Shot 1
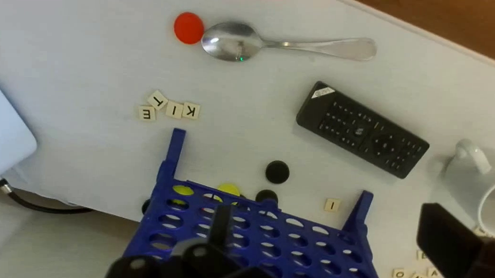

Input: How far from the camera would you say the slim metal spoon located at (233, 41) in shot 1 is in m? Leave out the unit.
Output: 0.37
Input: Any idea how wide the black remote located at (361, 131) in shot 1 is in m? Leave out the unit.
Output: 0.06
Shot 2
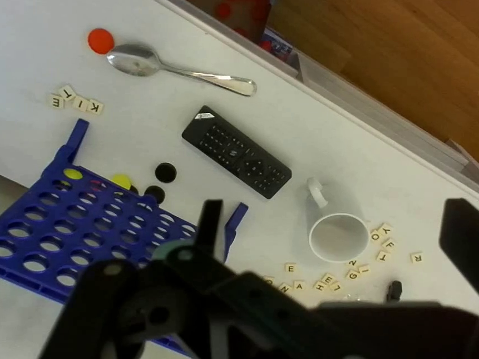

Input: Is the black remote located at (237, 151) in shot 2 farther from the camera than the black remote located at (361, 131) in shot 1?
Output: yes
